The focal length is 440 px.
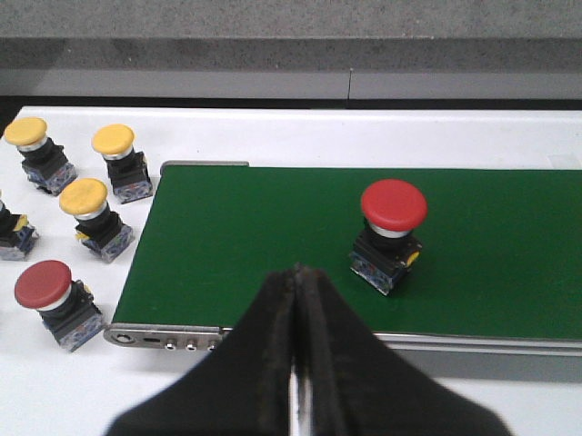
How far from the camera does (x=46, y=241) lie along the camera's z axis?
42.9 centimetres

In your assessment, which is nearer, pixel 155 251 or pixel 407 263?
pixel 407 263

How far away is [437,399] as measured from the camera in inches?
2.50

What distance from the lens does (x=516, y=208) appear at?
0.35m

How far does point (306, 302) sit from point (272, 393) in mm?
33

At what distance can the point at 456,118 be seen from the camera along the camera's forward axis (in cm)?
52.6

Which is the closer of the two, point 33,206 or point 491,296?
point 491,296

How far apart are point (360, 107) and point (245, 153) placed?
0.523ft

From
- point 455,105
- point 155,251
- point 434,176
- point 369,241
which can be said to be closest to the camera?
point 369,241

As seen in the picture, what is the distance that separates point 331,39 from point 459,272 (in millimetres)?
279

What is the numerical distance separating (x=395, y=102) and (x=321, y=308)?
48.7 cm

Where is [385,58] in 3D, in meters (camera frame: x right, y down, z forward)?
(0.101, -0.152, 0.487)

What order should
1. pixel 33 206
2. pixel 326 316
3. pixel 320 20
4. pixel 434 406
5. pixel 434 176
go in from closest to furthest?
pixel 434 406 → pixel 326 316 → pixel 434 176 → pixel 33 206 → pixel 320 20

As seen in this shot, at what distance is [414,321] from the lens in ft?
0.96

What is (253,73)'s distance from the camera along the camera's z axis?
51.5cm

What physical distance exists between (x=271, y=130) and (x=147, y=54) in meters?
0.16

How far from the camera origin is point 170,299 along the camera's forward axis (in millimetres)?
310

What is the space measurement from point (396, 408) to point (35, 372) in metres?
0.37

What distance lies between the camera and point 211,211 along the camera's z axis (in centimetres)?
36.2

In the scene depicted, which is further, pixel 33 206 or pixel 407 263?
pixel 33 206

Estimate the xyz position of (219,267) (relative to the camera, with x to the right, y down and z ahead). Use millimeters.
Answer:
(-53, 51, 327)

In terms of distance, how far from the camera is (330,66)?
0.50 metres

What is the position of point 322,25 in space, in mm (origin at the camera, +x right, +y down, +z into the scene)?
(33, -187, 486)
